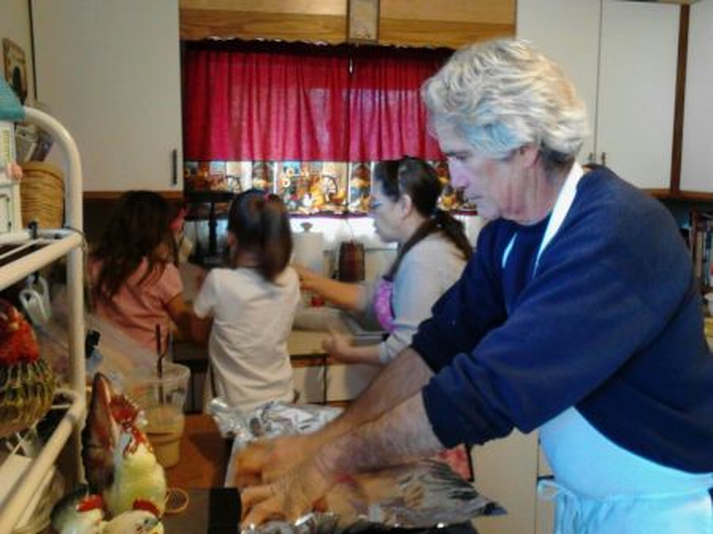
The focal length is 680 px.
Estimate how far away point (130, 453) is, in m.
0.901
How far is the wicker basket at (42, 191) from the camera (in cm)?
91.9
